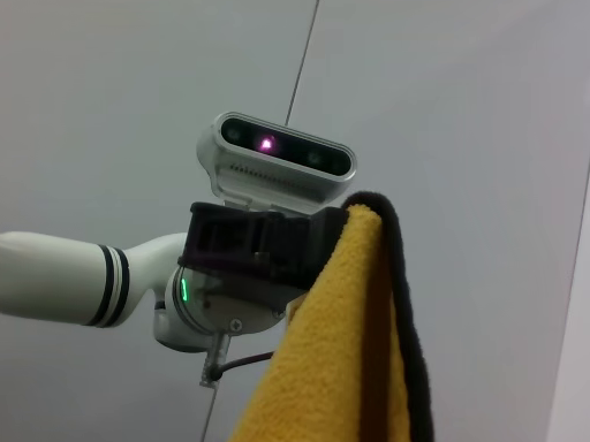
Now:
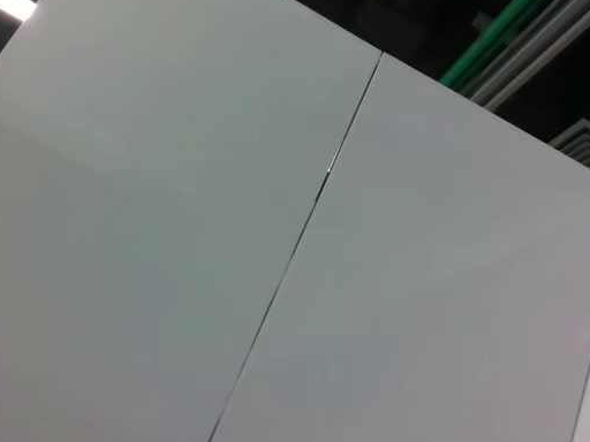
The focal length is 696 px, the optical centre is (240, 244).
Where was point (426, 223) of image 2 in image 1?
[424, 6]
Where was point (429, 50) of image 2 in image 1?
out of view
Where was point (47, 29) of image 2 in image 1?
out of view
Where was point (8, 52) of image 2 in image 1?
out of view
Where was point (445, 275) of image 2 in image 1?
[447, 56]
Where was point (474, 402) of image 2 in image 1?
[486, 172]
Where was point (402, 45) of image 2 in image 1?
out of view
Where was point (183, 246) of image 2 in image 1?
[193, 60]
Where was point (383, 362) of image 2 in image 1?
[399, 146]
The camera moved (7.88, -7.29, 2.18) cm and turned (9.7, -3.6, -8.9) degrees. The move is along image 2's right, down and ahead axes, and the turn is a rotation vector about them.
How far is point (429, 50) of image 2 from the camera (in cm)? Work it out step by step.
Match in image 1: out of view, so can't triangulate
Depth ~ 311.9 cm
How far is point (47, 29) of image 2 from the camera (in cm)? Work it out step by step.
Match in image 1: out of view, so can't triangulate
Depth ~ 77.1 cm
